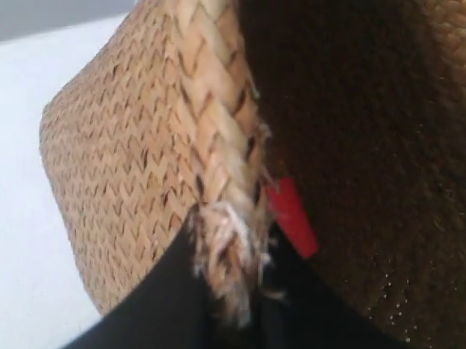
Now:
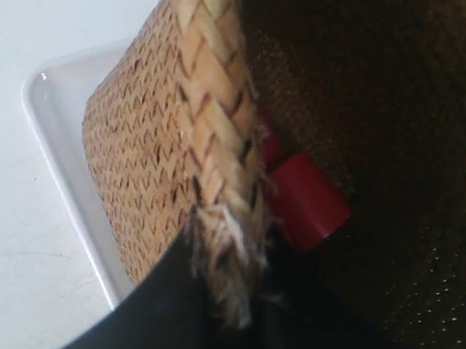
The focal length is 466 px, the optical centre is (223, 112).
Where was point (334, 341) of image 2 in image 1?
on the gripper
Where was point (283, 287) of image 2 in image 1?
on the gripper
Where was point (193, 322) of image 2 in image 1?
on the gripper
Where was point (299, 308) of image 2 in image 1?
on the gripper
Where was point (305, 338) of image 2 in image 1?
on the gripper
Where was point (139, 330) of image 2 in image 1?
on the gripper
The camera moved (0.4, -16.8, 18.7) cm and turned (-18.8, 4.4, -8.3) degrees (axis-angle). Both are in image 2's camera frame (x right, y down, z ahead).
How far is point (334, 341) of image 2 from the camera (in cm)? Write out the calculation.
Match in image 1: it moves with the camera, so can't triangulate
Estimated depth ≈ 6.3 cm
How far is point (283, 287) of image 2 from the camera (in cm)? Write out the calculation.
Match in image 1: it moves with the camera, so can't triangulate
Estimated depth ≈ 7.8 cm
